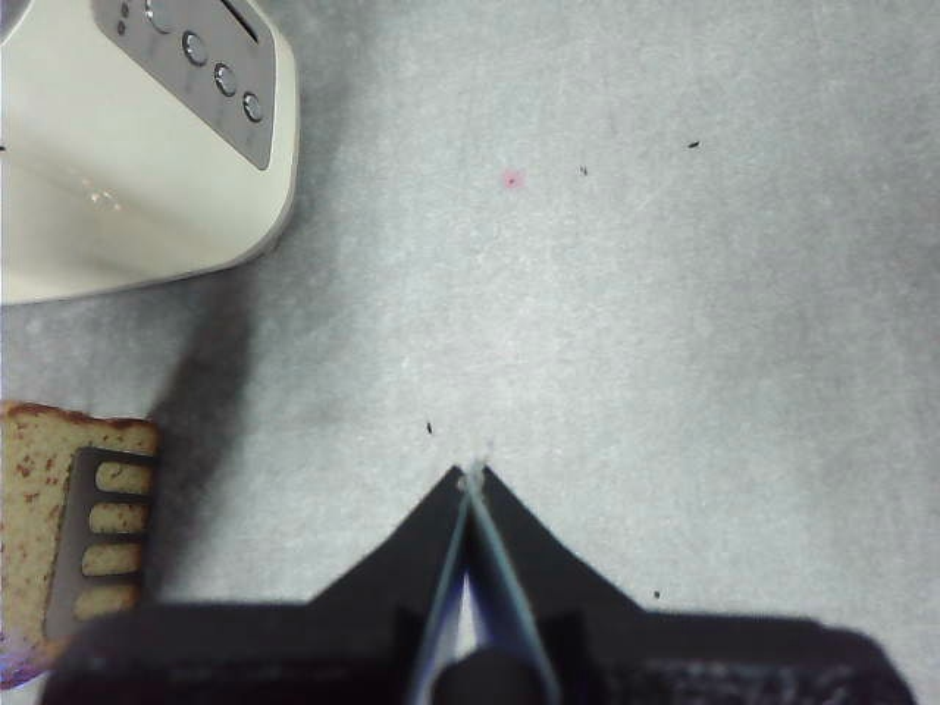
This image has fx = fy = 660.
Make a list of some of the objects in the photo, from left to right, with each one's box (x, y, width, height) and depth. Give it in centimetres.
- bread slice: [0, 402, 157, 287]; 26.7 cm
- cream toaster: [0, 0, 298, 303]; 25.8 cm

